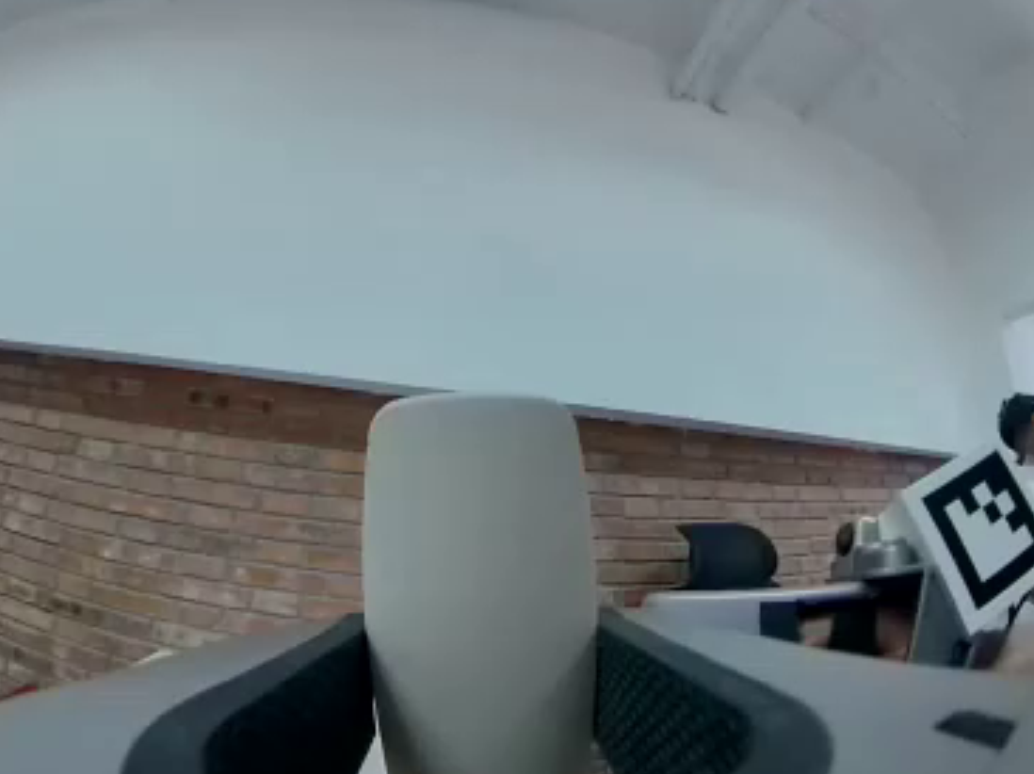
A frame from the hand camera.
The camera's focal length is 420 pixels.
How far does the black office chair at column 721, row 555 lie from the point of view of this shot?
85.0 centimetres
